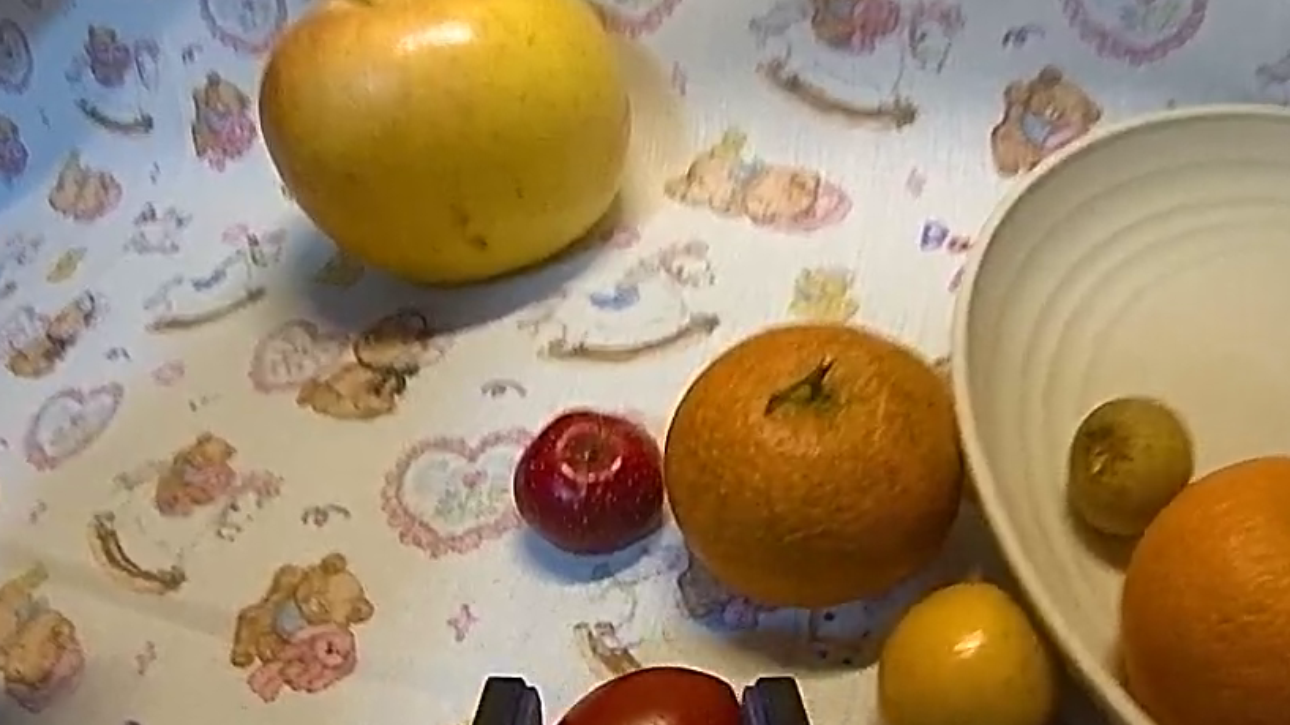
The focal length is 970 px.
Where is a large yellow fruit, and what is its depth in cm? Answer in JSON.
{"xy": [442, 106], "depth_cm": 19.5}
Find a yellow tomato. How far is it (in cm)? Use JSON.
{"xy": [968, 684], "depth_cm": 12.8}
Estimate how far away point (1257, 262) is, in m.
0.190
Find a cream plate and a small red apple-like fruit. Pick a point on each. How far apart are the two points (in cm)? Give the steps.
Cream plate: at (1222, 262), depth ≈ 19.2 cm
Small red apple-like fruit: at (591, 477), depth ≈ 17.1 cm
Gap in the image plane ≈ 15.1 cm
Depth gap = 19.2 - 17.1 = 2.1 cm
Total distance = √(gap in the image plane² + depth gap²) = √(15.1² + 2.1²) = 15.2 cm
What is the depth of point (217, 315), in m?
0.258
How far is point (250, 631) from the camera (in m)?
0.184
